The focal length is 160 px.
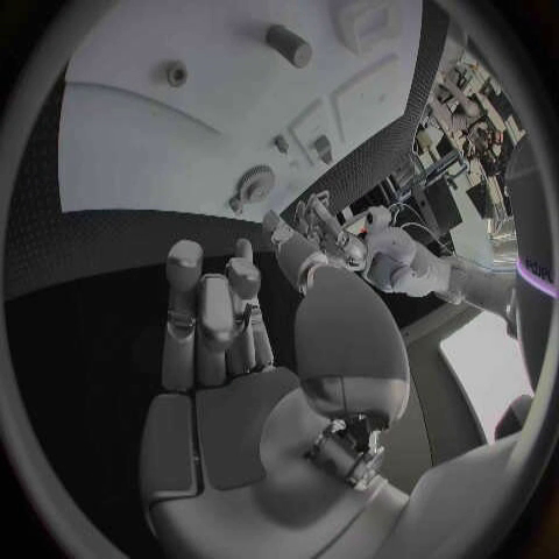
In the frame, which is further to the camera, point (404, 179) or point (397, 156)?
point (404, 179)

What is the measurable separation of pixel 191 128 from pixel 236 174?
0.286 ft

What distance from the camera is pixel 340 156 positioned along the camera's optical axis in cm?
26.3

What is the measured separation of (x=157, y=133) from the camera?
0.088 meters

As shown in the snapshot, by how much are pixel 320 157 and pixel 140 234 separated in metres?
0.295

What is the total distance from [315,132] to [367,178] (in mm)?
386

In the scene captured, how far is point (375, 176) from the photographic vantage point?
44.9cm

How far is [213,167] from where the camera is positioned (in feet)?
0.521

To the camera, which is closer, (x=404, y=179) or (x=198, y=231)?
(x=198, y=231)

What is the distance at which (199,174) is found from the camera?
0.511ft

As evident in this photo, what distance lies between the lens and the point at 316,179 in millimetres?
307

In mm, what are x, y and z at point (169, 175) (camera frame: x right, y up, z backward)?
(-114, 89, -131)

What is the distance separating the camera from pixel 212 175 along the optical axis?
6.60 inches

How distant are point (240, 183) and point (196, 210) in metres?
0.071

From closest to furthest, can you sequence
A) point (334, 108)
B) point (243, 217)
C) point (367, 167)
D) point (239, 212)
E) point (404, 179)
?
point (334, 108)
point (239, 212)
point (243, 217)
point (367, 167)
point (404, 179)

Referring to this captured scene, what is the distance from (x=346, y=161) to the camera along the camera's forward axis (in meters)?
0.293

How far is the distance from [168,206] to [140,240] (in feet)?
0.221

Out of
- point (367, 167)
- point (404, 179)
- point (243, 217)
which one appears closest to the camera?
point (243, 217)

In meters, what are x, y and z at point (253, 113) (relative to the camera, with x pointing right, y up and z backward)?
(-0.022, 0.133, -0.123)

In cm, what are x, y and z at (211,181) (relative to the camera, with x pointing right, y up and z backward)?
(-8.1, 10.0, -17.4)

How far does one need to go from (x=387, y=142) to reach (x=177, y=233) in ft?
1.615

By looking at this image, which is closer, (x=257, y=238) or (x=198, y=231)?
(x=198, y=231)

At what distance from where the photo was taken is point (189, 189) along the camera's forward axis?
0.538ft
